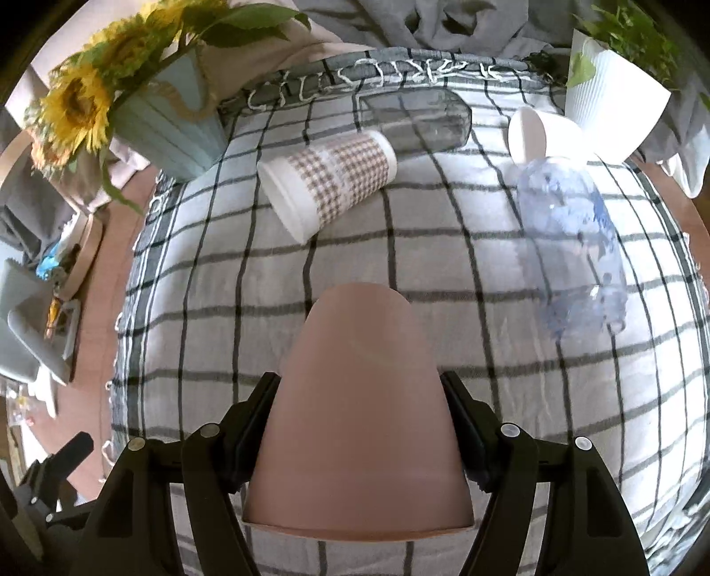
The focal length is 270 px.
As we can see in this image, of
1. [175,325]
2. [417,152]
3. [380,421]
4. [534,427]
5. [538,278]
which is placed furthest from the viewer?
[417,152]

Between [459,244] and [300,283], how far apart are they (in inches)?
4.83

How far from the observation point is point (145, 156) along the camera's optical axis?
0.22 meters

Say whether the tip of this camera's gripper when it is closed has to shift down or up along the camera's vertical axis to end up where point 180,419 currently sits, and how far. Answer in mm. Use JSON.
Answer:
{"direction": "down", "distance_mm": 60}

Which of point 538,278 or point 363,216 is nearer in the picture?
point 538,278

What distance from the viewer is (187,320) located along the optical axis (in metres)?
0.21

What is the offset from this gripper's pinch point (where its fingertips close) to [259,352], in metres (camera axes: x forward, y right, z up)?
(0.058, -0.073, 0.001)

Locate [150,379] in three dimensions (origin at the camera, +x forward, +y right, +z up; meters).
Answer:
(0.195, -0.196, -0.070)

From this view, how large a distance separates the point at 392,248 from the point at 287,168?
95 millimetres

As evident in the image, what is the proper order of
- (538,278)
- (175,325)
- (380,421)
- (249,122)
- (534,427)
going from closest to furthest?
(380,421) → (534,427) → (538,278) → (175,325) → (249,122)

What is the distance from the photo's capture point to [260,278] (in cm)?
20.8

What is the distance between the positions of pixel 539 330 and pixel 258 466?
0.18 meters

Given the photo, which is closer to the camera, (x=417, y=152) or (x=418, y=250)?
(x=418, y=250)

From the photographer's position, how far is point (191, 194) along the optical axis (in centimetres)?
27.3

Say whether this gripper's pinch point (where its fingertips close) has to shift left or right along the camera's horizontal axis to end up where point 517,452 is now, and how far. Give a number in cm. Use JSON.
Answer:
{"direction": "right", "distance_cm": 4.2}

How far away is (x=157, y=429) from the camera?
6.97 inches

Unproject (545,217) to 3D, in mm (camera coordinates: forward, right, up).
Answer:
(135, 116, 54)

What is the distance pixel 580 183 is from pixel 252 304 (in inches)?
9.93

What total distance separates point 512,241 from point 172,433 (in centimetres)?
32.1

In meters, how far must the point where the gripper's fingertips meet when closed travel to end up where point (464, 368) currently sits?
0.07

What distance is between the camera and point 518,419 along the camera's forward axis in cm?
14.2

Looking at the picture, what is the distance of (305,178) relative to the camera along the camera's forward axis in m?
0.16

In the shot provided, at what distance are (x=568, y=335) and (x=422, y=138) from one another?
0.20 m

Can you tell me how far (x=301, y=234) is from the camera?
0.18 m

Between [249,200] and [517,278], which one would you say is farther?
[249,200]

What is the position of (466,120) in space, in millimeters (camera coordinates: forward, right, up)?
(194, 97, 168)

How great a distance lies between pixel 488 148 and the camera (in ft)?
0.73
